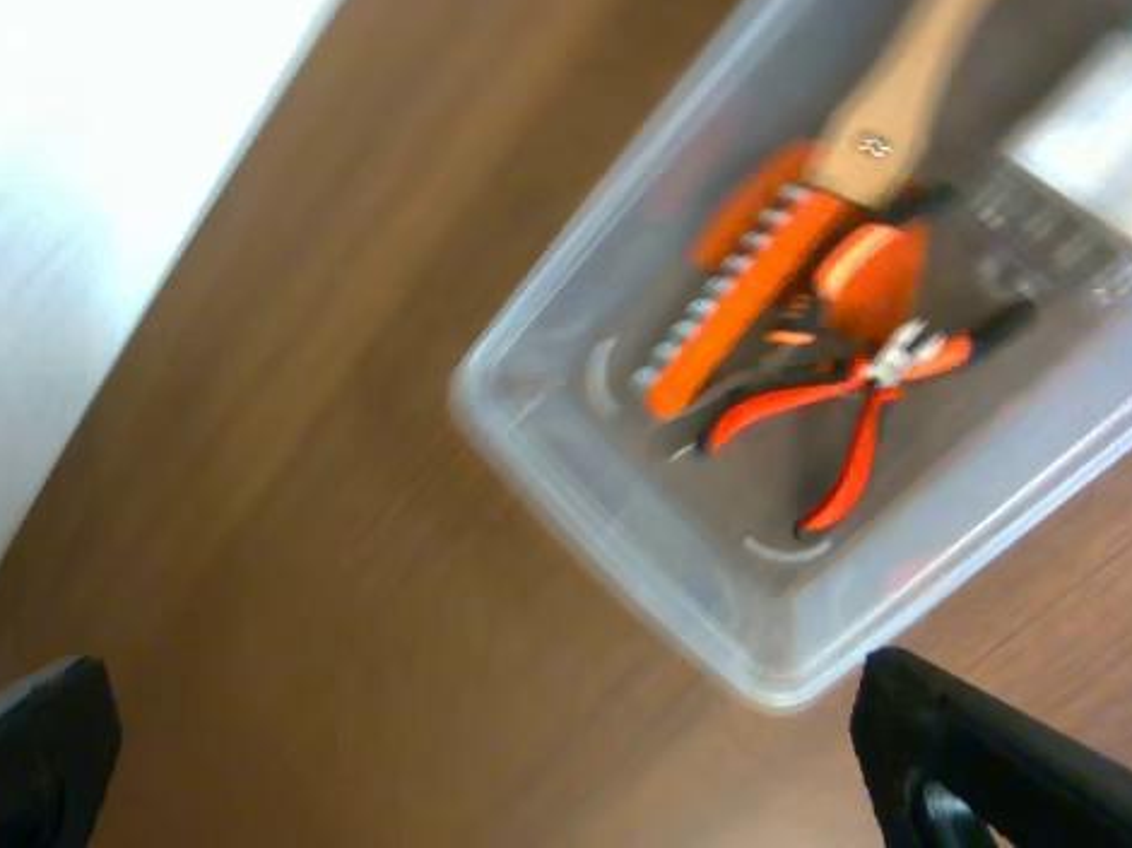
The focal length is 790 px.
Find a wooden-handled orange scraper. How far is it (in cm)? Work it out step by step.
Location: (829, 181)
Opposite edges: (778, 152), (857, 223)
Size in the image = √((857 - 778)² + (223 - 152)²) = 106 px
Real size ≈ 4.9 cm
Distance from the camera = focal length · real size / size in the image = 790 · 4.9 / 106 = 36.5 cm
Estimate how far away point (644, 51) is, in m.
0.39
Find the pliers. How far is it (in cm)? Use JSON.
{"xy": [926, 352], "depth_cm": 33.2}
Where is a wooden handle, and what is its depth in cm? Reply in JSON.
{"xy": [882, 121], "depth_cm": 33.3}
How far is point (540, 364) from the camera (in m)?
0.36
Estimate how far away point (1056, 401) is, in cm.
33.0
